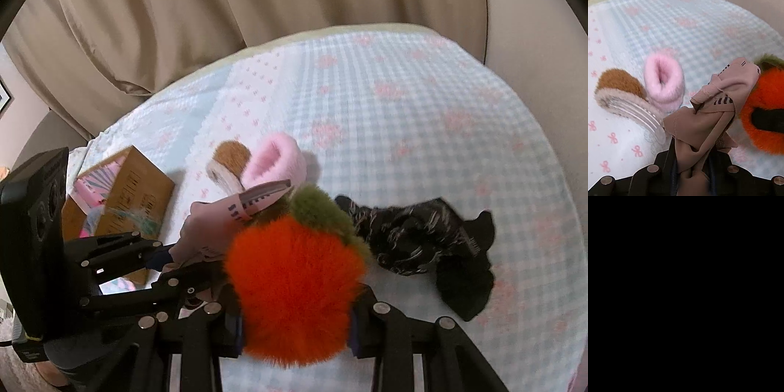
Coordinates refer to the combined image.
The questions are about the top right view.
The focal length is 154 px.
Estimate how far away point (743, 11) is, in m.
0.411
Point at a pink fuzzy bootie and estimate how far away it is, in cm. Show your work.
Pixel: (666, 83)
Edge pixels: (645, 84), (683, 78)
Apparent size = sqrt((683 - 645)^2 + (84 - 78)^2) = 38 px
True size: about 5.0 cm
Distance = focal length * true size / apparent size = 154 * 5.0 / 38 = 20.3 cm
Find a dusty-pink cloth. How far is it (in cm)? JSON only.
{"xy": [708, 118], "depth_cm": 9.9}
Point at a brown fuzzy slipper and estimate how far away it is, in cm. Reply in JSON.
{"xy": [621, 93], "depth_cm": 17.6}
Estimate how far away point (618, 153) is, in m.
0.179
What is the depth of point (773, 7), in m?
0.452
